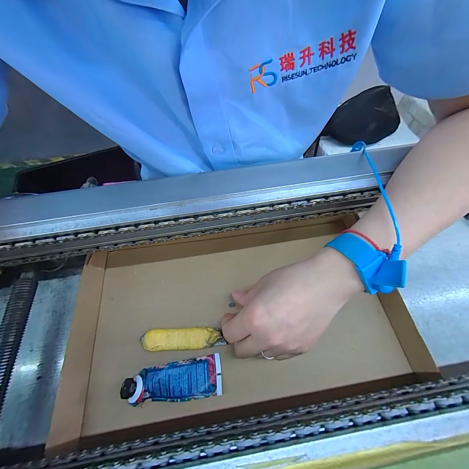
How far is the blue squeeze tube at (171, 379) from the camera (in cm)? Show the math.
Edge pixels: (119, 392), (221, 374)
True size ≈ 10.7 cm
Apparent size = √((221 - 119)² + (392 - 374)²) = 104 px
Focal length ≈ 200 px
Depth = focal length · true size / apparent size = 200 · 10.7 / 104 = 20.6 cm
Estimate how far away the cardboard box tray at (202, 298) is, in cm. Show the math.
Edge pixels: (46, 441), (436, 368)
True size ≈ 48.1 cm
Apparent size = √((436 - 46)² + (441 - 368)²) = 397 px
Depth = focal length · true size / apparent size = 200 · 48.1 / 397 = 24.2 cm
